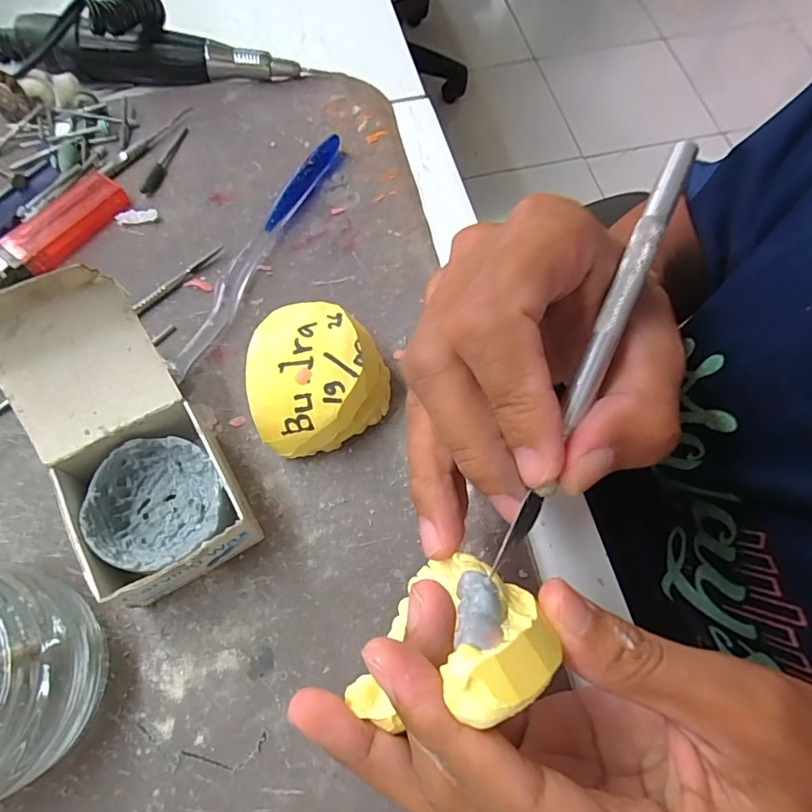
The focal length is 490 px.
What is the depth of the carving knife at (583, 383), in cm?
13.8
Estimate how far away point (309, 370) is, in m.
0.188
